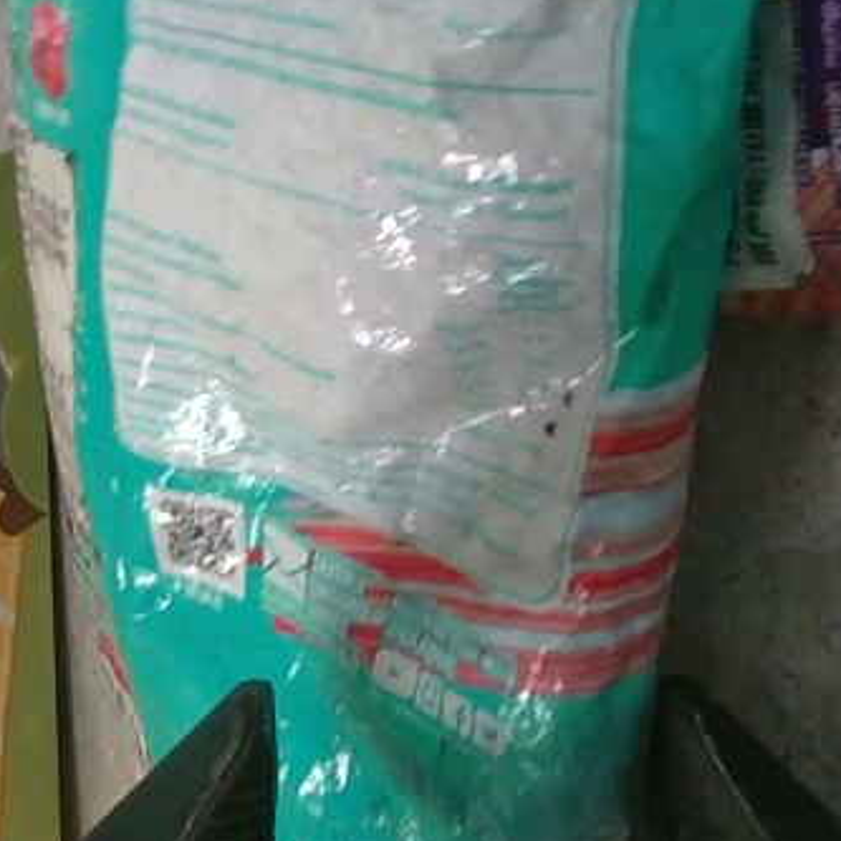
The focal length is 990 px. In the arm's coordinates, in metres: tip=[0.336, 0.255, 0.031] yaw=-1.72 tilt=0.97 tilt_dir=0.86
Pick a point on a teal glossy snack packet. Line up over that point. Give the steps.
Teal glossy snack packet: pixel (387, 271)
Going straight down, the gripper lands at: (467, 733)
Gap right in the image: about 0.010 m (measured in the arm's xy plane; from this camera angle, the point appears left of the landing spot)
Gap up in the image: about 0.043 m
Image right, in the arm's axes = (cos(yaw), sin(yaw)) = (cos(-1.72), sin(-1.72)) = (-0.149, -0.989)
Image up, in the arm's axes = (-sin(yaw), cos(yaw)) = (0.989, -0.149)
Move = gap right * image right + gap up * image up = 0.010 * (-0.149, -0.989) + 0.043 * (0.989, -0.149) = (0.041, -0.016) m
Target = tip + move = (0.336, 0.255) + (0.041, -0.016) = (0.377, 0.239) m
Length of the move = sqrt(0.041^2 + (-0.016)^2) = 0.044 m
Lined up before the move (within 0.02 m)? 0.044 >= 0.02, so no
